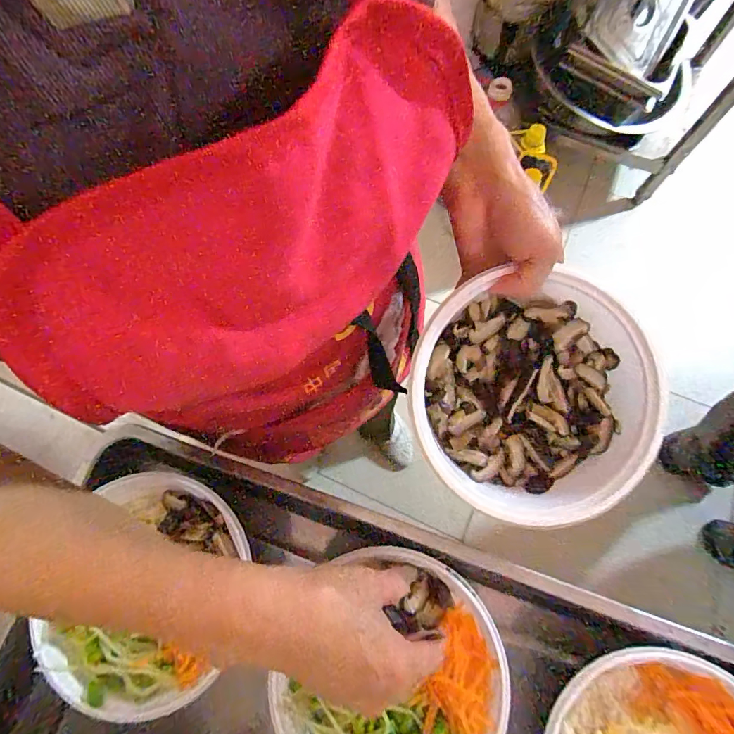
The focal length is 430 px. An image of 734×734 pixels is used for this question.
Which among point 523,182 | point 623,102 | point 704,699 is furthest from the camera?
point 623,102

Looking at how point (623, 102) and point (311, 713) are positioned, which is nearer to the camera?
point (311, 713)

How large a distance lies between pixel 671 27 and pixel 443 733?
1658mm

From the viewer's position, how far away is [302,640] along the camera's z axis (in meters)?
0.229

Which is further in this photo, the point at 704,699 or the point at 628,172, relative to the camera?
the point at 628,172

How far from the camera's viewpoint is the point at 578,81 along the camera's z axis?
1090mm

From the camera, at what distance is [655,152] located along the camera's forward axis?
51.36 inches

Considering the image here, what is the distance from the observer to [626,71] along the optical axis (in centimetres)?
106.4

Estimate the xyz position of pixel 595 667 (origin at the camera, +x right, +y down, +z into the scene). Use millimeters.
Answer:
(168, 219, 327)

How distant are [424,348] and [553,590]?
0.212 metres

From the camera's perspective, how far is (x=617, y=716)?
1.029 ft

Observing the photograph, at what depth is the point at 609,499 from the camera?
30.1 centimetres

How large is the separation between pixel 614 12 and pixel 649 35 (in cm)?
11.8

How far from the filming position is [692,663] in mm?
308

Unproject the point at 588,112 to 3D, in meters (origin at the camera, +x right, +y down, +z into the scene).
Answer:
(0.587, -0.678, 1.089)

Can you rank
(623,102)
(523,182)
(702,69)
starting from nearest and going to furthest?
(523,182) < (623,102) < (702,69)

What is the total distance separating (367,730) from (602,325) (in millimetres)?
332

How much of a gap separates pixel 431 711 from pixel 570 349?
0.276 metres

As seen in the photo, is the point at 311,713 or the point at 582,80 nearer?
the point at 311,713

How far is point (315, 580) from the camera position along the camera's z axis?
0.240 meters

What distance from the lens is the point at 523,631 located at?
37.5 centimetres

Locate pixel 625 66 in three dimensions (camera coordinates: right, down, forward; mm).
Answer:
(673, -787, 1066)

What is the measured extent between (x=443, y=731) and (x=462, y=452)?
0.185 m
